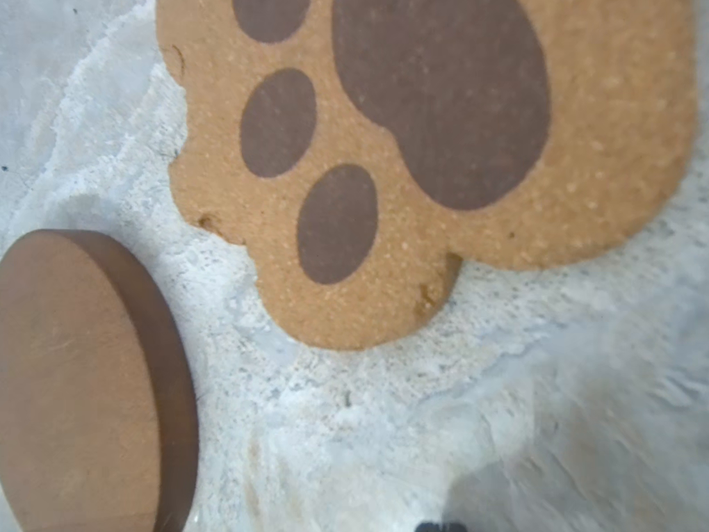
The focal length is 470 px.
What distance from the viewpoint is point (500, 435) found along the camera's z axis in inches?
3.39

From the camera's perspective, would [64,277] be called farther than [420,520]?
Yes

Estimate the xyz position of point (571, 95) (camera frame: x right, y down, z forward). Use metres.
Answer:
(0.035, -0.026, 0.070)

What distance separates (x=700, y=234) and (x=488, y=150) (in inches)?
1.44

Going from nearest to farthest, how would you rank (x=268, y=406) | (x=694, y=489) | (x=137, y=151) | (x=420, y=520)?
1. (x=694, y=489)
2. (x=420, y=520)
3. (x=268, y=406)
4. (x=137, y=151)

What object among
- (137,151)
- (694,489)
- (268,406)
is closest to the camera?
(694,489)

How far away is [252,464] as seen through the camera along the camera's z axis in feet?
0.43

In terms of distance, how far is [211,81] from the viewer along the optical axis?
4.82 inches

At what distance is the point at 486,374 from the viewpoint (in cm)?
8.8

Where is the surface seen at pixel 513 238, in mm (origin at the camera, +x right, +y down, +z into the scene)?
(27, -4, 77)

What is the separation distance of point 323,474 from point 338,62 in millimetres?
87

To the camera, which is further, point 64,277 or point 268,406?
point 64,277

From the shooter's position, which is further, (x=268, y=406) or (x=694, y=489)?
(x=268, y=406)

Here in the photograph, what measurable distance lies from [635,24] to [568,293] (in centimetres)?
4.1

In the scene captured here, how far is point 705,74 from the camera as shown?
0.06 meters

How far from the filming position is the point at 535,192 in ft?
0.24

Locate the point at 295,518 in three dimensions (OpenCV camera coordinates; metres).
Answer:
(-0.014, 0.060, 0.121)

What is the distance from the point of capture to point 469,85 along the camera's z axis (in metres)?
0.08

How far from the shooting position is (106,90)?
162 millimetres

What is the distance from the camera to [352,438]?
0.11 meters

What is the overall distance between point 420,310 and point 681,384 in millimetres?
47

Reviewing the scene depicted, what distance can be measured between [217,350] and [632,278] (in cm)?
10.8
